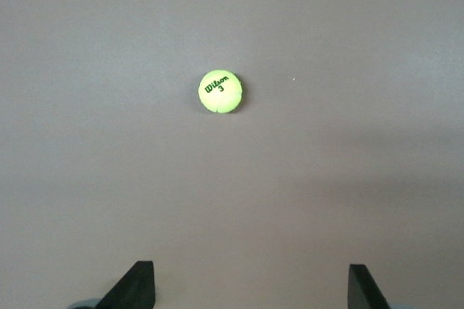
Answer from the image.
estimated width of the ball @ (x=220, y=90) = 2.7 inches
